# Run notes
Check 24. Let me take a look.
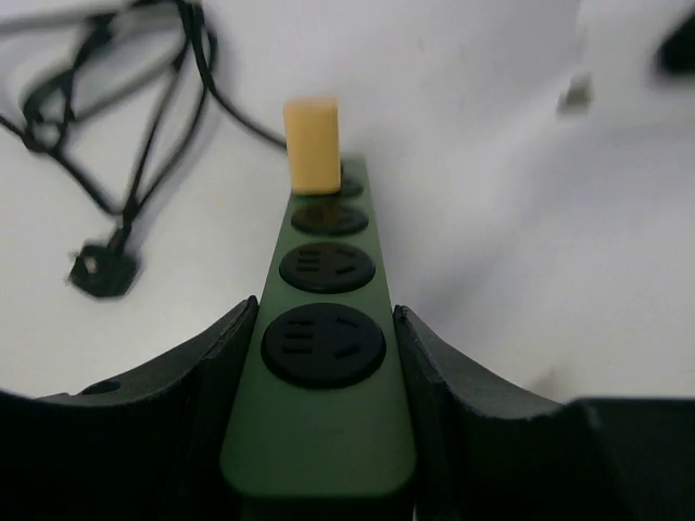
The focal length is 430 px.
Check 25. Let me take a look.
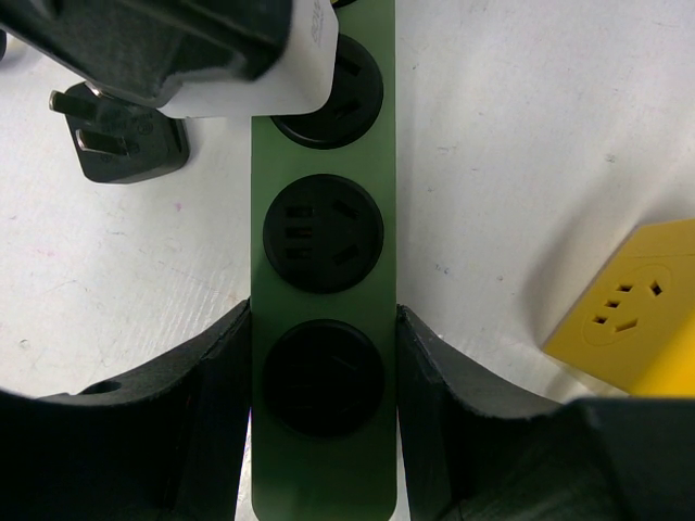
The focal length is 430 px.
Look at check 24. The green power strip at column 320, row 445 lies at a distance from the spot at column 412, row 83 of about 14 inches.
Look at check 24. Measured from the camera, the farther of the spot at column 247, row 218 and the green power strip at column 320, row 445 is the spot at column 247, row 218.
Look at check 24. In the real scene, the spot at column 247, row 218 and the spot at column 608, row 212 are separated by 12 inches, point to point.
